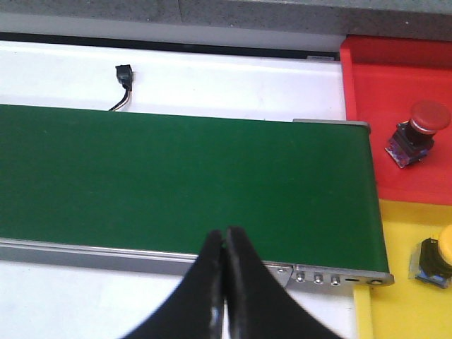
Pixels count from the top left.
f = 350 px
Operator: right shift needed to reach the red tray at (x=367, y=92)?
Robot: yes
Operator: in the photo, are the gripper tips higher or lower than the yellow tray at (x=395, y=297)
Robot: The gripper tips are higher in the photo.
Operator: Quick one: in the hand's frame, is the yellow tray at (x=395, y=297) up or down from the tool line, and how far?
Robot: The gripper should go 16.6 cm down.
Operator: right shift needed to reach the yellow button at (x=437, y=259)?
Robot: yes
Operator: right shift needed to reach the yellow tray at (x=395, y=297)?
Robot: yes
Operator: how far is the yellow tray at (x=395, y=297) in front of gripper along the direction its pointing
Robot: 16.8 cm forward.
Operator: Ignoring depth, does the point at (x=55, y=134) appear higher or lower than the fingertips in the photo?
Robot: In the photo, the point at (x=55, y=134) appears higher than the fingertips.
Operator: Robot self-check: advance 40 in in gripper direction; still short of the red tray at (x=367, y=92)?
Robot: no
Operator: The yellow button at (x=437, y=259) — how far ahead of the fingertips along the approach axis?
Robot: Roughly 15.8 cm ahead of the tips.
